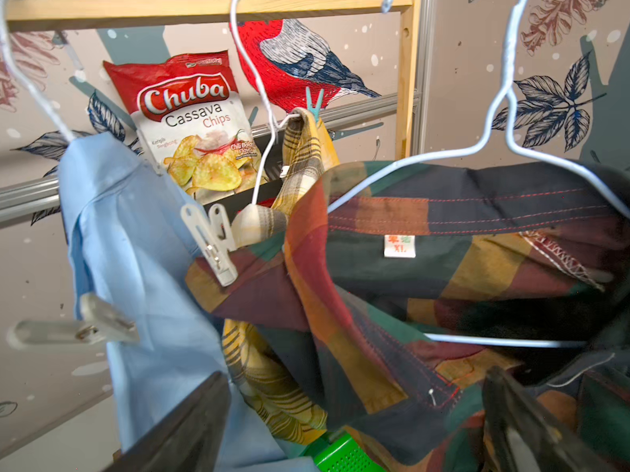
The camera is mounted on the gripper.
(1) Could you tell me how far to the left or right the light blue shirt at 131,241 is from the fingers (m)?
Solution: left by 0.14 m
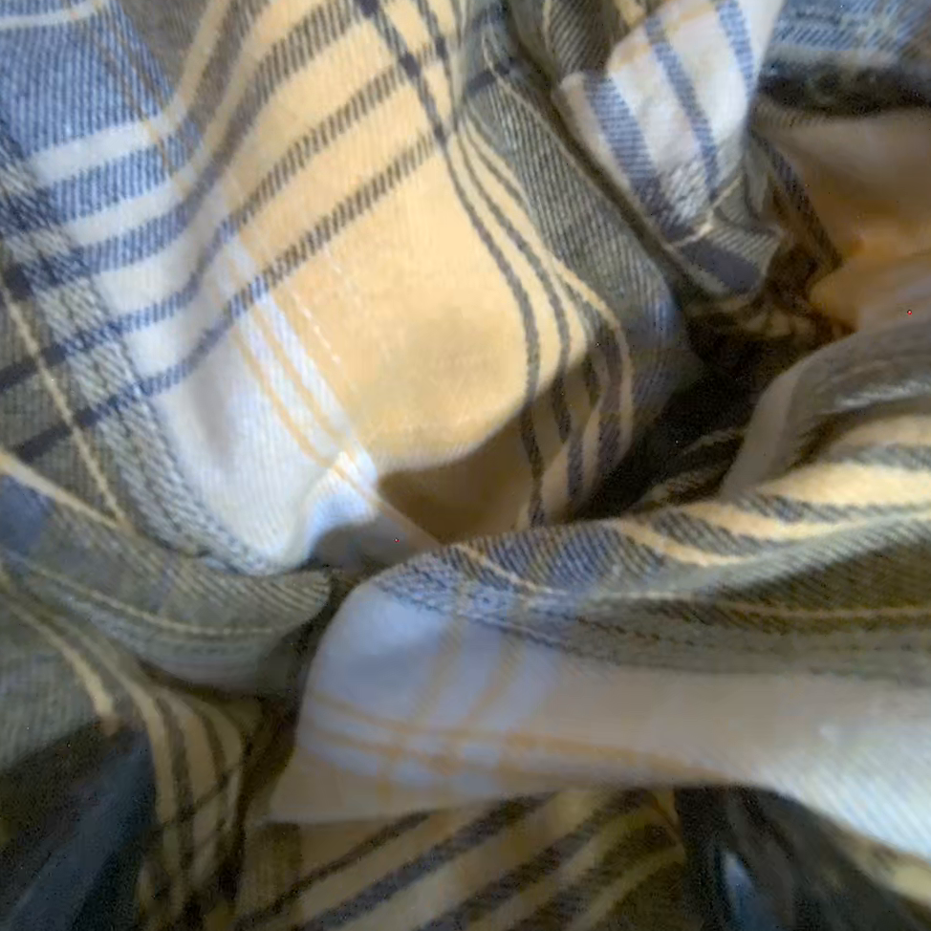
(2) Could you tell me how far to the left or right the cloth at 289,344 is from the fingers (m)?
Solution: left by 0.02 m
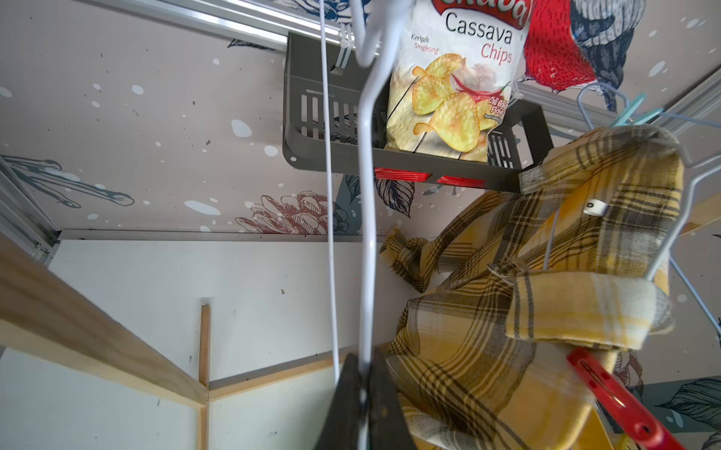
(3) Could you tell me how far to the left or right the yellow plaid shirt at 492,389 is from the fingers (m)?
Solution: right by 0.10 m
